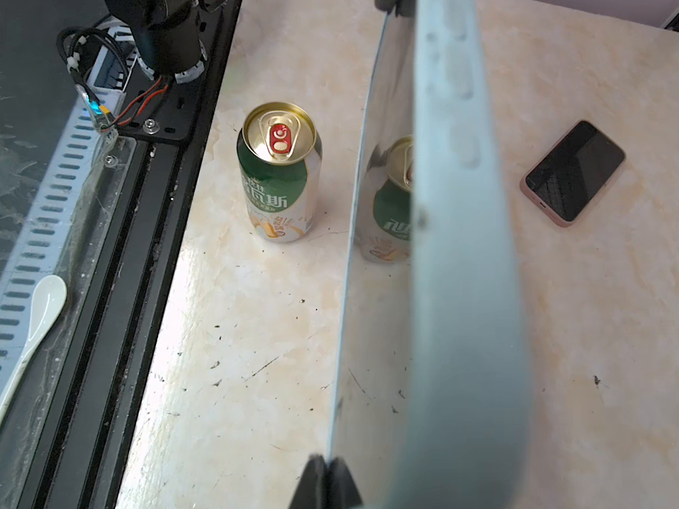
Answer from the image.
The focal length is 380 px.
1. Which of the image's two halves, right or left, should you print if you want the pink-cased phone in the print? Answer in JSON.
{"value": "right"}
2. Which side edge of the image, right or left, would the pink-cased phone reach if pushed sideways along the longest route out? Answer in JSON.
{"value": "left"}
